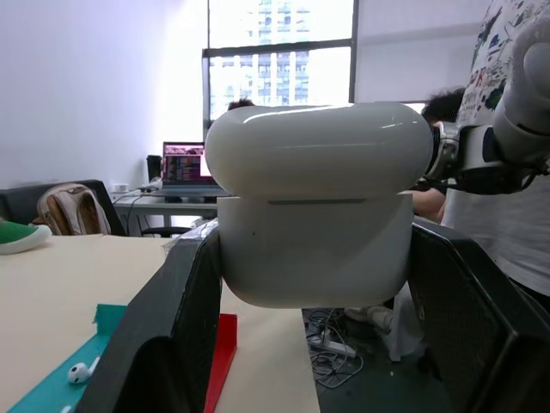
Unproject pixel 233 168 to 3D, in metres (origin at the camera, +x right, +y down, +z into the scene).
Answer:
(-0.008, -0.011, 0.078)

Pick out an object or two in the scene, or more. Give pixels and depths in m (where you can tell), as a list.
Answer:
- patterned shirt (516, 232)
- case (314, 232): 0.087 m

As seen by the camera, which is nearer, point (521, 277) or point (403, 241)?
point (403, 241)

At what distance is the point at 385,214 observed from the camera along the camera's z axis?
0.085m

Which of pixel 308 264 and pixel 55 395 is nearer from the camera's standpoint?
pixel 308 264

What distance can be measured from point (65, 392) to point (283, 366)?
18.6 centimetres

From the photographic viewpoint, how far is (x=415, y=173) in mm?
77

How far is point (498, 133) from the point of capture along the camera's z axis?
32.5 centimetres

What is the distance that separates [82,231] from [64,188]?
0.145 meters

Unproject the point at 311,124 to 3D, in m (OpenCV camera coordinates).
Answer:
(0.009, -0.020, 0.074)

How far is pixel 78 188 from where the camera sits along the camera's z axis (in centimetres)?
109.7

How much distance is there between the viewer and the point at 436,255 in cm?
7.9

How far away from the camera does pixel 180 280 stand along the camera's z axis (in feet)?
0.227

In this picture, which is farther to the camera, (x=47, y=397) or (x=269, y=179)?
(x=47, y=397)

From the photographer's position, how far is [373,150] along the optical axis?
73 millimetres

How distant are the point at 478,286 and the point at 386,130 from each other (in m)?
0.036

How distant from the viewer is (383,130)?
0.073m

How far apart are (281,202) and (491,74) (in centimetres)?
69.6
